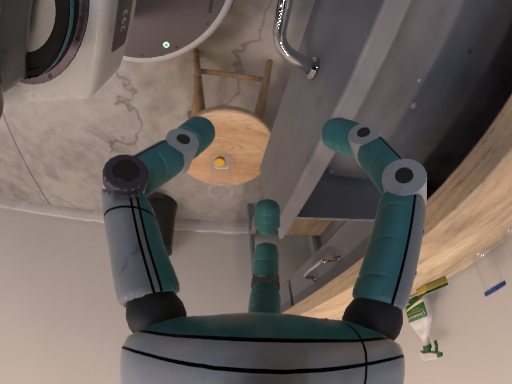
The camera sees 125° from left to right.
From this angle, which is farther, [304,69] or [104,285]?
[104,285]

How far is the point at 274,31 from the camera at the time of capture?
0.478ft

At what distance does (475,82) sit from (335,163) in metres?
0.277

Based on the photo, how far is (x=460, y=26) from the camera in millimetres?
158

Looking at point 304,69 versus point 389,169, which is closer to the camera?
point 389,169

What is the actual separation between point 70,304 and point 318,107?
173.1 centimetres

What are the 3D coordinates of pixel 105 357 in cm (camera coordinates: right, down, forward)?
(-89.2, 98.1, 93.7)

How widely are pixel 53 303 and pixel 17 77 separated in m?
1.668

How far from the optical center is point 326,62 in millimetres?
153

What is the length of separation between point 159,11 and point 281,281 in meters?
1.629

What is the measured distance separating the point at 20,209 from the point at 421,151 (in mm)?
2524

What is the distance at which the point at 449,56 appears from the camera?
194 millimetres

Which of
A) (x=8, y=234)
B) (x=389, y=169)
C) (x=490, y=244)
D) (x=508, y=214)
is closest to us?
(x=389, y=169)

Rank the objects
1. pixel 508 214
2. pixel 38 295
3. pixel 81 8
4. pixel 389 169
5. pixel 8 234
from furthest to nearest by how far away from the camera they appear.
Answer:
1. pixel 8 234
2. pixel 38 295
3. pixel 508 214
4. pixel 81 8
5. pixel 389 169

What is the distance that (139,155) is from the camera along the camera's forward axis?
7.1cm

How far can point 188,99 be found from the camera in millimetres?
974

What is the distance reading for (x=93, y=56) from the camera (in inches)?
5.64

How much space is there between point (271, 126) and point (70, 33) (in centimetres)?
106.5

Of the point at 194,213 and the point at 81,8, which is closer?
the point at 81,8

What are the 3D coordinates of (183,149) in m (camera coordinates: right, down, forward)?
(-0.027, -0.016, 0.083)

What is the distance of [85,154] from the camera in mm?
1118

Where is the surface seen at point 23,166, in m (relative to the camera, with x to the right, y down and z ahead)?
(-1.664, -0.182, 1.077)

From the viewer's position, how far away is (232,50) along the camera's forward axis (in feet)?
2.690
